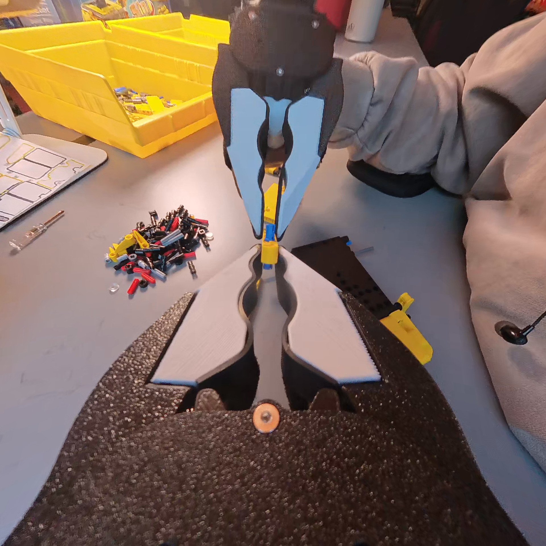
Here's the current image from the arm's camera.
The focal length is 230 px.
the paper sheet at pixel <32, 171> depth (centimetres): 29.6
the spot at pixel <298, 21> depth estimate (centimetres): 15.7
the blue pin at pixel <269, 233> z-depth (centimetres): 13.3
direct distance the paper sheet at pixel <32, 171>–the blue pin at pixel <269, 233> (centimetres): 36.5
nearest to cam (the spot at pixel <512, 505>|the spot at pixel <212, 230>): spot at pixel <512, 505>
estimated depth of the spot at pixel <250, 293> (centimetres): 10.0
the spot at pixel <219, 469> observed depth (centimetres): 4.4
